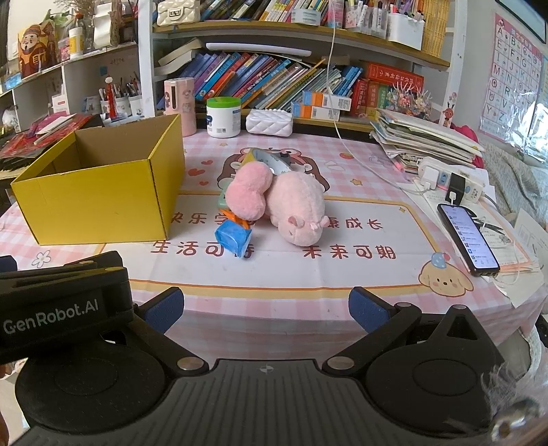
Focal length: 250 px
the spot at (271, 291) depth (from camera) (cm): 28.3
range to the spot at (179, 152) (cm): 43.1
less depth (the spot at (383, 172) vs the spot at (249, 259)): spot at (249, 259)
proximity winner the spot at (129, 335) vs the spot at (280, 251): spot at (129, 335)
